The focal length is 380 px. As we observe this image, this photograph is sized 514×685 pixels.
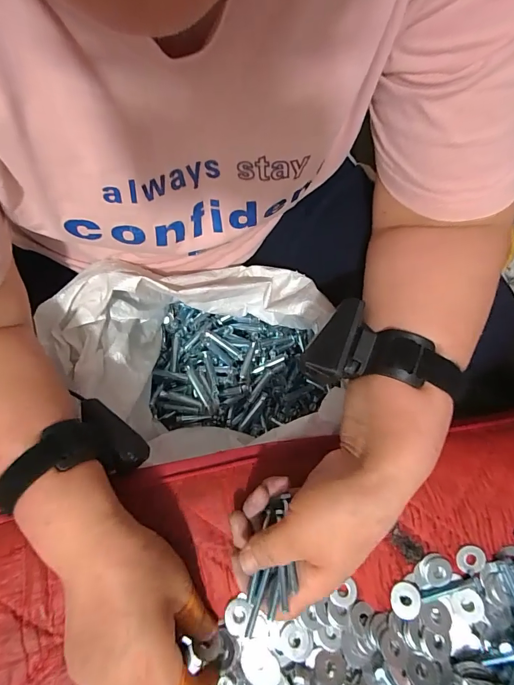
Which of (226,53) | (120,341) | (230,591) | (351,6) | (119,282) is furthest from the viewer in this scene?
(120,341)

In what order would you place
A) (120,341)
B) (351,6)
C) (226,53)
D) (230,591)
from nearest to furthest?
(351,6), (226,53), (230,591), (120,341)

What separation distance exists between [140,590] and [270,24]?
33.3 centimetres

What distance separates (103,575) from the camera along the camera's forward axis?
0.237 metres

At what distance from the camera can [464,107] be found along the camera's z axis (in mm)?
218

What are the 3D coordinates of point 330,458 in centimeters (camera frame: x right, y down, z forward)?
(5.2, 8.3, 27.8)

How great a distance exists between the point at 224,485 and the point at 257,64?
29.7cm

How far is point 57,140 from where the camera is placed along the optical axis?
0.200 metres

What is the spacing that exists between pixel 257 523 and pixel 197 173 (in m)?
0.262

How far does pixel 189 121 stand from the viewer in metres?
0.230

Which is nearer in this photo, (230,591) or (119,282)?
(230,591)

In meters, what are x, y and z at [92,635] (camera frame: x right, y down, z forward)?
(-0.102, 0.179, 0.232)

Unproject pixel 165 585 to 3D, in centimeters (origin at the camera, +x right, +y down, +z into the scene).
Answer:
(-6.0, 15.7, 24.7)

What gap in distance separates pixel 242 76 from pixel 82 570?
0.316 meters

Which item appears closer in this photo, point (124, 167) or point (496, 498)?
point (124, 167)

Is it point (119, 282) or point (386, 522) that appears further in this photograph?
point (119, 282)

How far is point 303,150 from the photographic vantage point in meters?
0.246

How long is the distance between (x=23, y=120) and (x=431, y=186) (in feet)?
0.826

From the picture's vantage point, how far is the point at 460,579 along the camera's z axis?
0.990ft

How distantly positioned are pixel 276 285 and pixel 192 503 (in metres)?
0.239

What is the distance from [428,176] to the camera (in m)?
0.256

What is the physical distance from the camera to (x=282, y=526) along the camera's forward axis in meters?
0.246

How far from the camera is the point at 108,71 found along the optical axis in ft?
0.636
